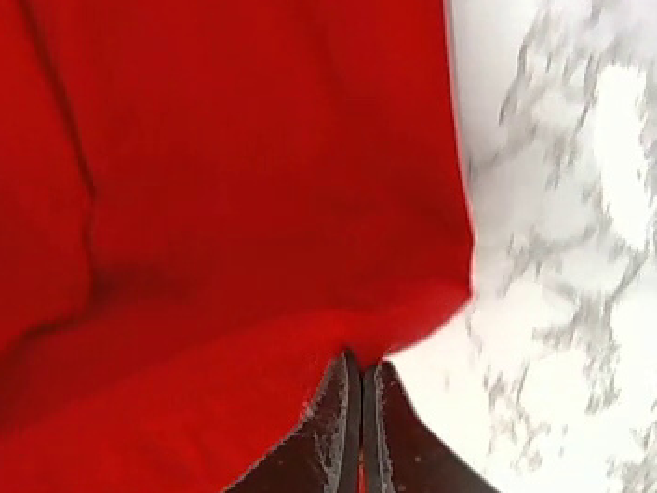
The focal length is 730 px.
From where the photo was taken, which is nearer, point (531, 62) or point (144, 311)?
point (531, 62)

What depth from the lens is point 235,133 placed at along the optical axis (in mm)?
252

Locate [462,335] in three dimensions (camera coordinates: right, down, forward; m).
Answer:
(0.049, 0.032, 0.260)

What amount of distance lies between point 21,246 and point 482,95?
7.03 inches

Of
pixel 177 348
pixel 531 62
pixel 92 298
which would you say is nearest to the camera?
pixel 531 62

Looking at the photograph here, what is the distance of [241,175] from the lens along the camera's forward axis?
0.256 meters

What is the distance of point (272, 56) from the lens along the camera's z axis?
0.792 ft

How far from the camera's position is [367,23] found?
23.0cm

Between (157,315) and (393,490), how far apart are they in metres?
0.195

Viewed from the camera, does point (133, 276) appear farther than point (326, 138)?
Yes

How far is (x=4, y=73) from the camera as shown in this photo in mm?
264

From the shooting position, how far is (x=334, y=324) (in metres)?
0.239

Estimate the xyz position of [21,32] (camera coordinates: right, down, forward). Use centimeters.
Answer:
(-10.5, -7.3, 25.9)

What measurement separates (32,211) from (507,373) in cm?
18.5

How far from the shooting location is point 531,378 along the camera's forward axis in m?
0.258

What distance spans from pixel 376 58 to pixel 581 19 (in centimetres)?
6.4

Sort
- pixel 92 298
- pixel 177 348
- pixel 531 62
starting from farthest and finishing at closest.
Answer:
pixel 92 298 → pixel 177 348 → pixel 531 62

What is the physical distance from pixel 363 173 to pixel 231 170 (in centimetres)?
4.6

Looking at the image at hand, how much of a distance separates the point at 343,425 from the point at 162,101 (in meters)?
0.176

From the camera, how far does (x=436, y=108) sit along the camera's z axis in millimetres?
231

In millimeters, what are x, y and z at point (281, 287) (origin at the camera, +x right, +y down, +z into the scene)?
(-16, 14, 252)

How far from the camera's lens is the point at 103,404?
256 mm

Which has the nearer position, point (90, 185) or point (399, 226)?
point (399, 226)
